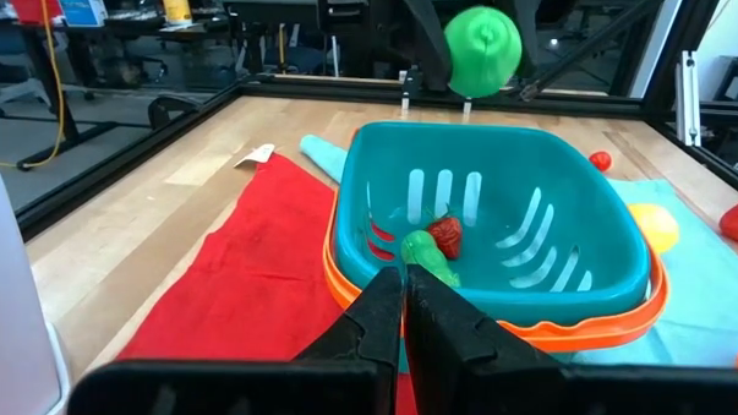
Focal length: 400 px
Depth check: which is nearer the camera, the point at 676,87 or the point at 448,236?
The point at 448,236.

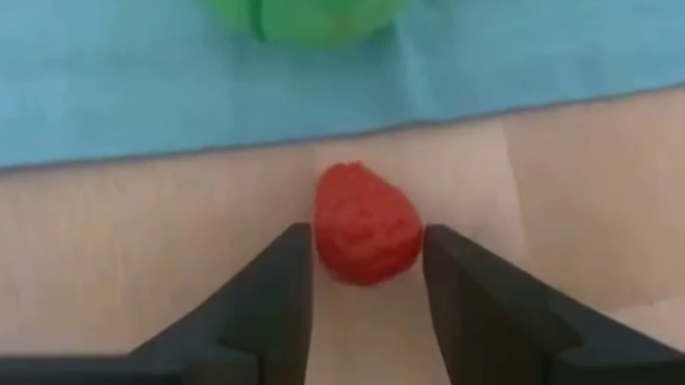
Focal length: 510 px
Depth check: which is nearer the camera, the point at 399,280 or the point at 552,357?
The point at 552,357.

